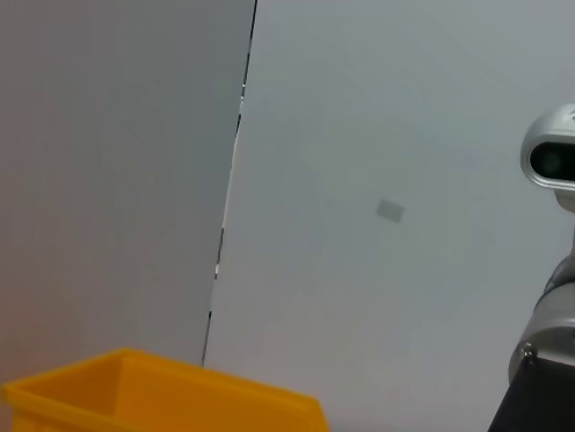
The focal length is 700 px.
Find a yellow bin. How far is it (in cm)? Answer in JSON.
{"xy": [128, 390], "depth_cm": 59.2}
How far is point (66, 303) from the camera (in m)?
0.600
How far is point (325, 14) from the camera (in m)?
0.836
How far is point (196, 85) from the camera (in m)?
0.751
